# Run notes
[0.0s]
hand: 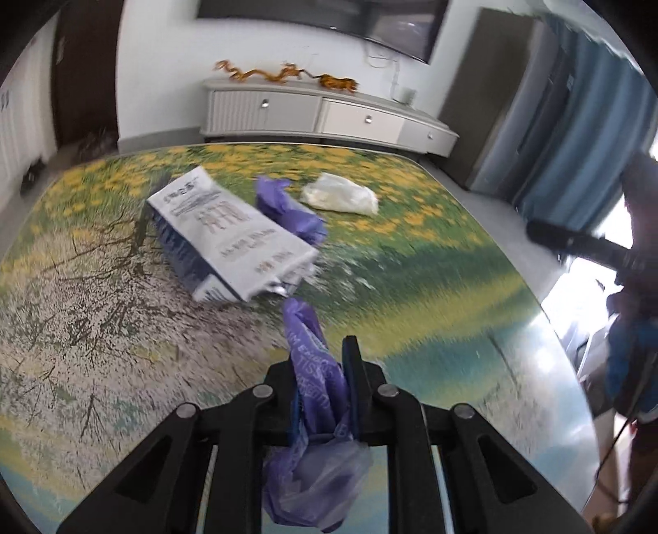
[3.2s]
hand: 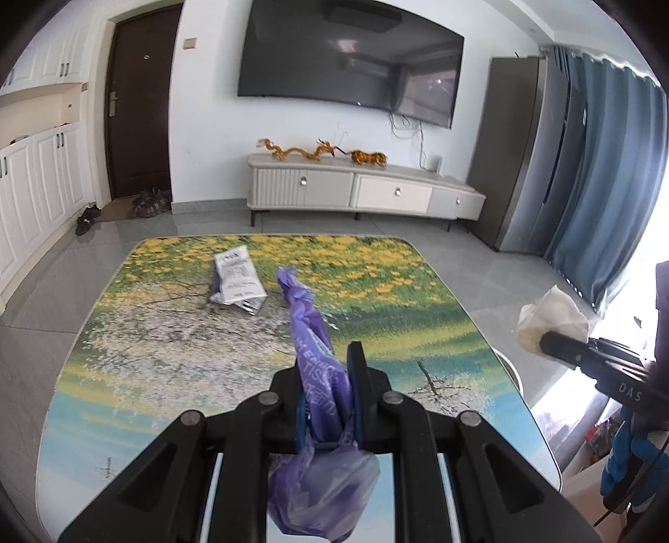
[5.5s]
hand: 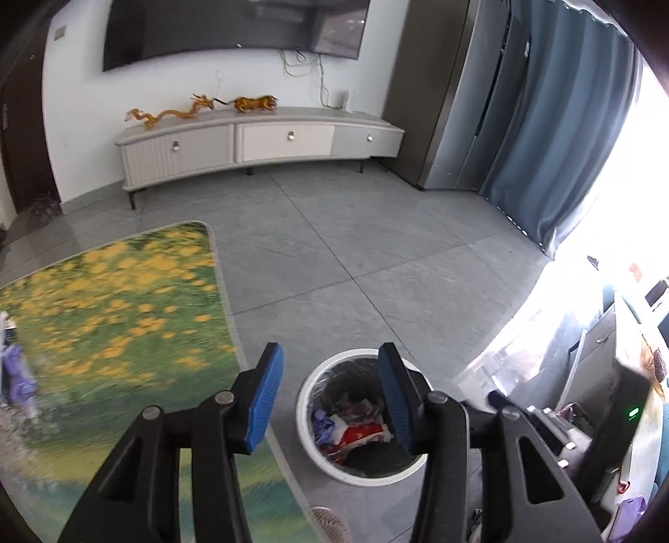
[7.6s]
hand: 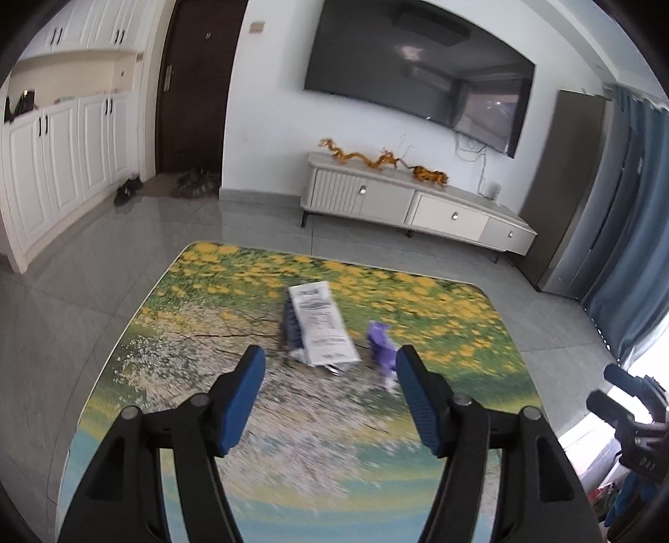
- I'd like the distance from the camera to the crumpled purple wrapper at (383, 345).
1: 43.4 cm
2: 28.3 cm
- 2
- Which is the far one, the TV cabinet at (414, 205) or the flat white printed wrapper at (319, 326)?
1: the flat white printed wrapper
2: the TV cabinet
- 2
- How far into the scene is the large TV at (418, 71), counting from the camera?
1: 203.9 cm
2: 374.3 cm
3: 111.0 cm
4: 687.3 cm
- 3
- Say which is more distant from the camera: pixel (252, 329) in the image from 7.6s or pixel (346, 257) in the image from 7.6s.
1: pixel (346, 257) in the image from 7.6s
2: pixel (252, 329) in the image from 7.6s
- 1
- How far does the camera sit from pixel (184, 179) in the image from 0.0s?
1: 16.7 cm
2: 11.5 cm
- 1
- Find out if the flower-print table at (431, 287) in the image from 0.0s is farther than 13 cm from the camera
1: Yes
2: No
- 1
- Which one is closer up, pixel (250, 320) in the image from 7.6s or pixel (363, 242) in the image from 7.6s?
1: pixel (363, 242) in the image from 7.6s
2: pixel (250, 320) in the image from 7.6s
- 2
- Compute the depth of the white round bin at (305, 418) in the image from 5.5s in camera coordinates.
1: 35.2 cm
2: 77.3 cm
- 1
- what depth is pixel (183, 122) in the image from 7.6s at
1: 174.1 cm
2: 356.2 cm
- 1
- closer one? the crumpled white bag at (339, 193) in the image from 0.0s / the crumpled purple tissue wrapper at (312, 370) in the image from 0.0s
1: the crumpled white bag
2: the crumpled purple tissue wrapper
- 2
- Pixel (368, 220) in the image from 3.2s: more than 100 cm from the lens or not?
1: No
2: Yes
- 2
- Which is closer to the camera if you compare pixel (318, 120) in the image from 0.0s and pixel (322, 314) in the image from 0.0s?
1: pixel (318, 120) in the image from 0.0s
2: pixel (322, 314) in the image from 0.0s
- 2
